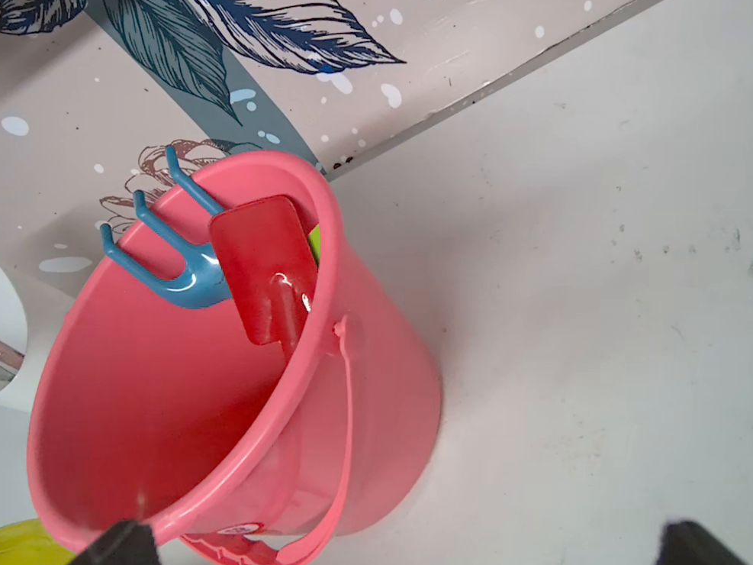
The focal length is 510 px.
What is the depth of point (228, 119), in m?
0.568
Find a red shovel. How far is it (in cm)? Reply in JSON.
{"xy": [260, 243], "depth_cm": 34.0}
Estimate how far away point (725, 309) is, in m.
0.319
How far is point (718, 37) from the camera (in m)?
0.420
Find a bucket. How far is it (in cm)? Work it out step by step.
Location: (133, 408)
Endpoints: (144, 284), (310, 560)
Span in pixels = sqrt((310 - 144)**2 + (560 - 284)**2) = 322 px
True span ~ 20.2 cm
Depth = focal length * true span / span in pixels = 510 * 20.2 / 322 = 32.0 cm
